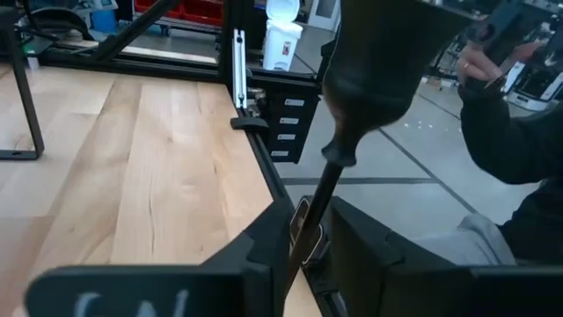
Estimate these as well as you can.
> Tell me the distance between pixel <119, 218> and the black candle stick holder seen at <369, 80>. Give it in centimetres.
The direct distance between pixel <119, 218> and the black candle stick holder seen at <369, 80> works out to 25.9 cm.
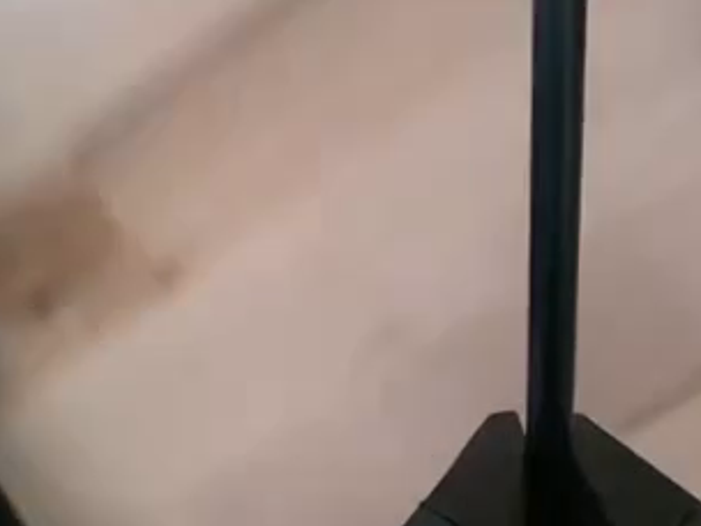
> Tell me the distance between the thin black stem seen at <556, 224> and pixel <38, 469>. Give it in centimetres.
The direct distance between the thin black stem seen at <556, 224> and pixel <38, 469> works out to 17.4 cm.
